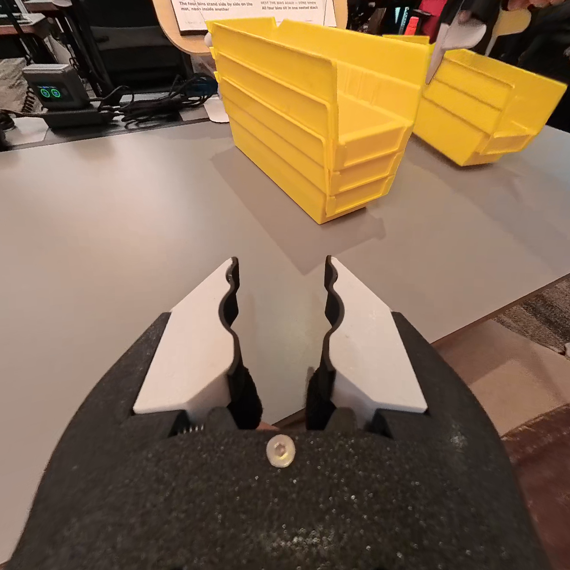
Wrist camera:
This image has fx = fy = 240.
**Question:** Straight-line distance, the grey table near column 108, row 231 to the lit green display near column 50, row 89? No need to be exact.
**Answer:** 40 cm

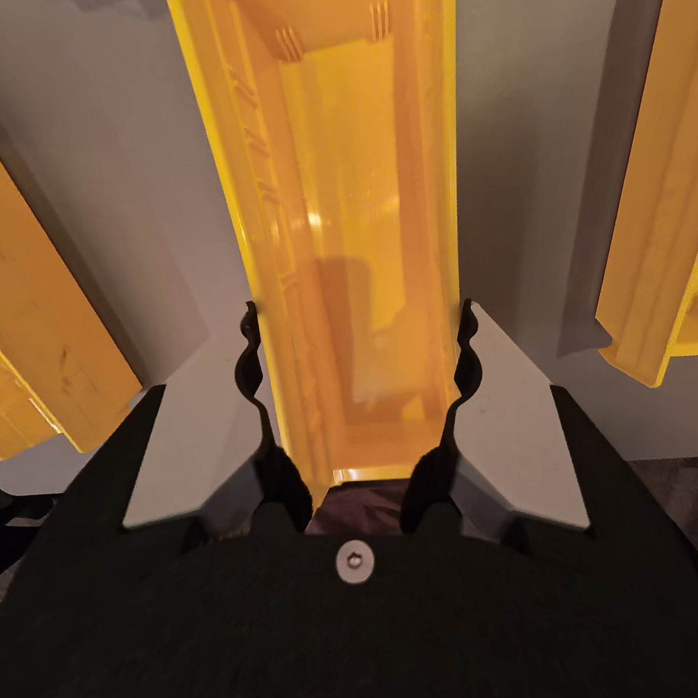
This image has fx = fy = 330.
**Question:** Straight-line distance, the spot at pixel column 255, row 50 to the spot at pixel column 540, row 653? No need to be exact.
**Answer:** 24 cm

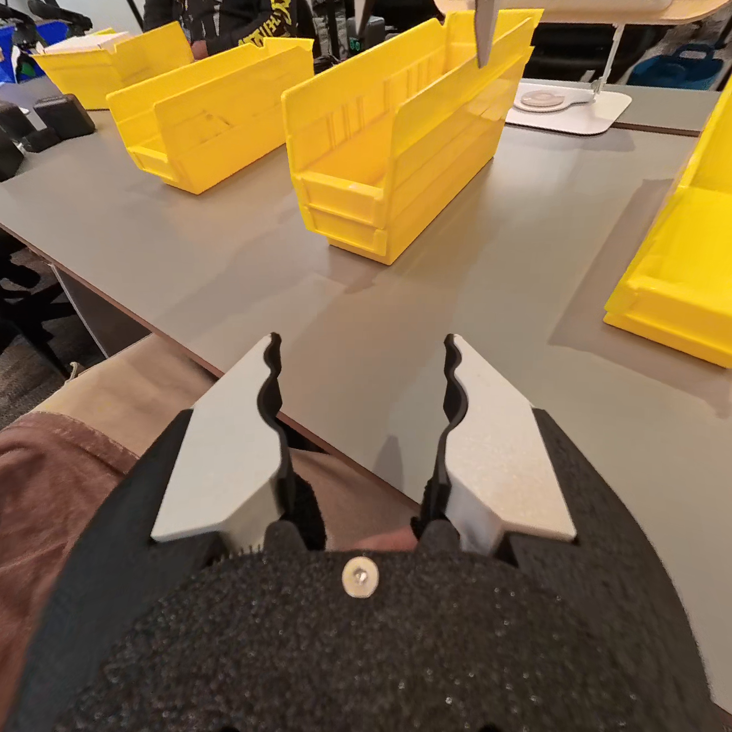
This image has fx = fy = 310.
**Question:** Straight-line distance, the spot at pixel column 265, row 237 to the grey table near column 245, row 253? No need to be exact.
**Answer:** 3 cm

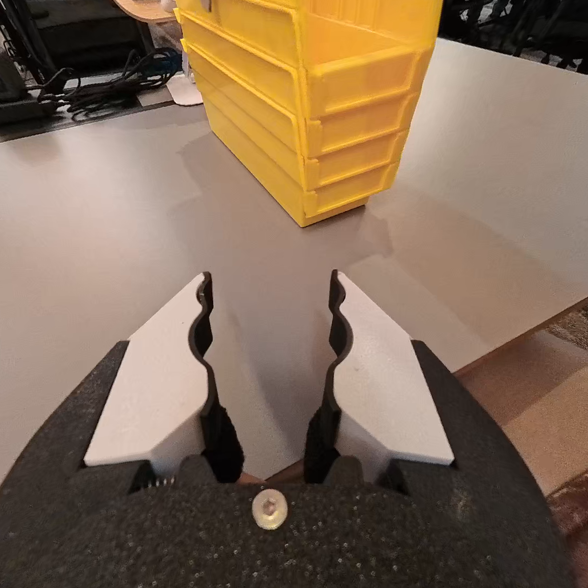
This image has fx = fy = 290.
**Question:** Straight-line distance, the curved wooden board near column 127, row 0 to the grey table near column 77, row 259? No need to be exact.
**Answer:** 36 cm

